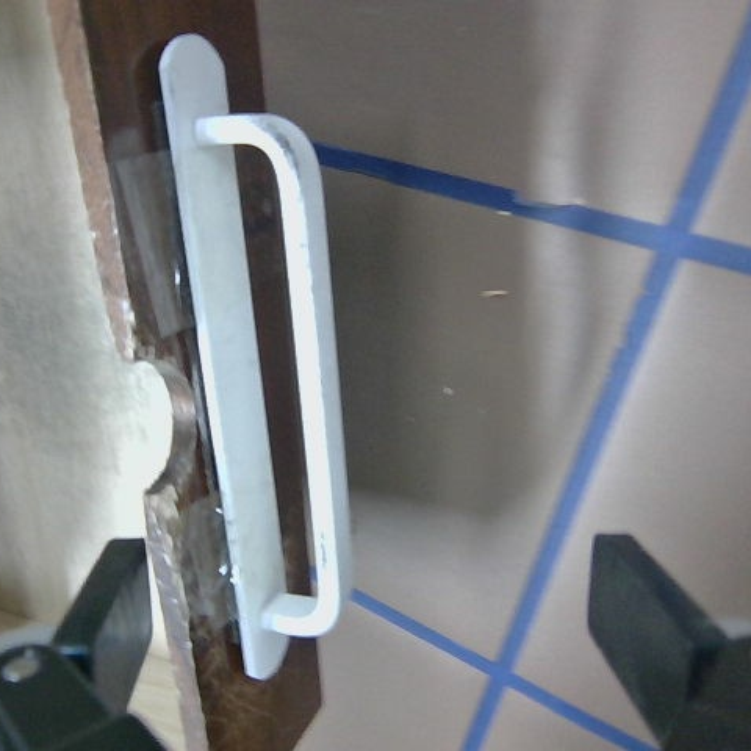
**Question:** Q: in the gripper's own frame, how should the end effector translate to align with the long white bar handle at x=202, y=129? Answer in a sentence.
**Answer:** To aim the arm at the long white bar handle at x=202, y=129, jog it 4.3 centimeters to the left and 9.4 centimeters up.

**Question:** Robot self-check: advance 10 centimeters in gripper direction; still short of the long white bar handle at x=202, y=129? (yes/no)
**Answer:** No.

